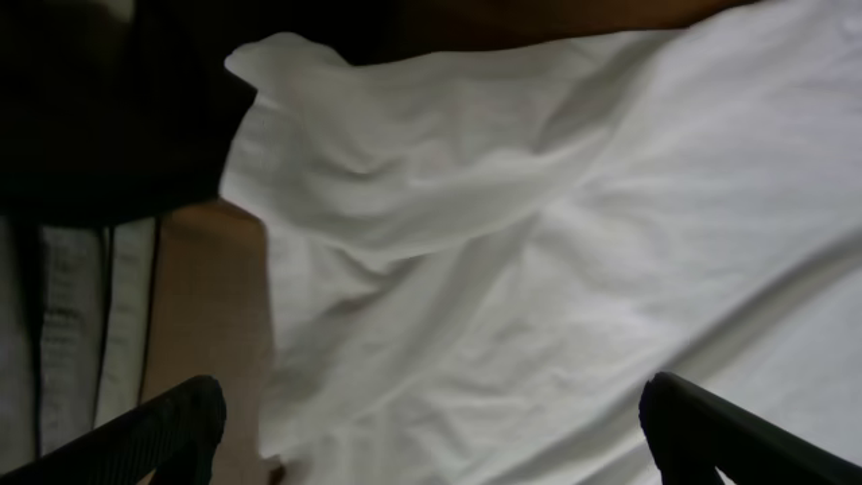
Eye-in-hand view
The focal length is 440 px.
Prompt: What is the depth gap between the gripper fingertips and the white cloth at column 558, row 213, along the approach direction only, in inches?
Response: 5.4 inches or so.

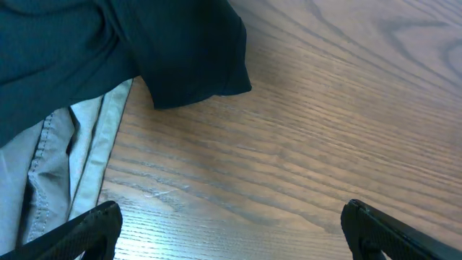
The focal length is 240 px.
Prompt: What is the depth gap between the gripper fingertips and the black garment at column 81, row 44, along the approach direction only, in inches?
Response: 4.3 inches or so.

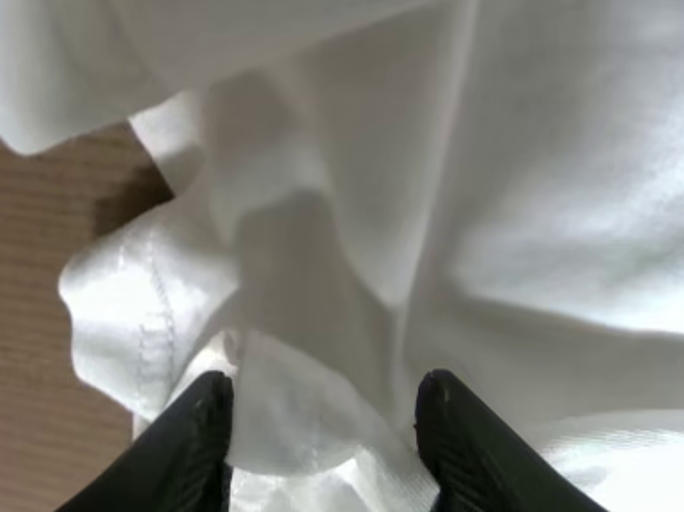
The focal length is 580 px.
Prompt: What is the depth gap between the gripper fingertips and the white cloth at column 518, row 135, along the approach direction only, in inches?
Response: 0.7 inches or so.

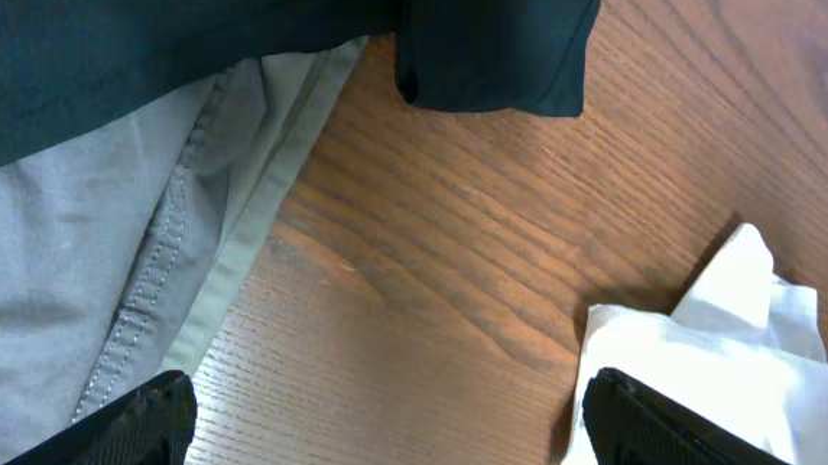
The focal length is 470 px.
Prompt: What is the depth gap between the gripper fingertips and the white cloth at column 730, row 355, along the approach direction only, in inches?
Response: 5.4 inches or so.

